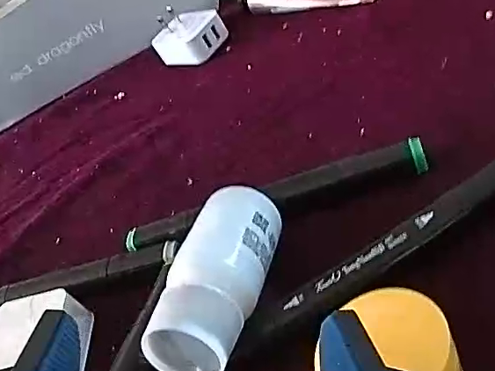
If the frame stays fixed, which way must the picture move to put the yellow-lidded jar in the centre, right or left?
left
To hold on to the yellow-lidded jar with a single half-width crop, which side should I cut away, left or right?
left
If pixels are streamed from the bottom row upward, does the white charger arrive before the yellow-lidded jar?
no
